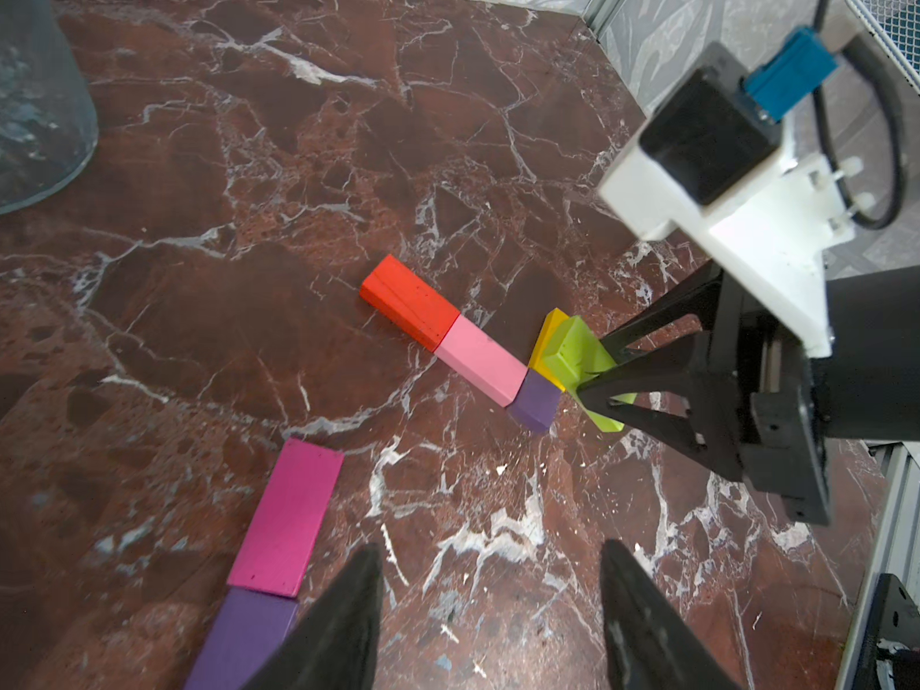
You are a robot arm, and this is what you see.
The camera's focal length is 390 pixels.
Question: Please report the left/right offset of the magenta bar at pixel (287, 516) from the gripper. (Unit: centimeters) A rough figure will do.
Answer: It comes to 9 centimeters left.

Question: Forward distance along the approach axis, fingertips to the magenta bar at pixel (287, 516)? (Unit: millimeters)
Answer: That'd be 64 millimeters.

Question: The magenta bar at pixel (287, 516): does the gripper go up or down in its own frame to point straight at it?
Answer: Go down.

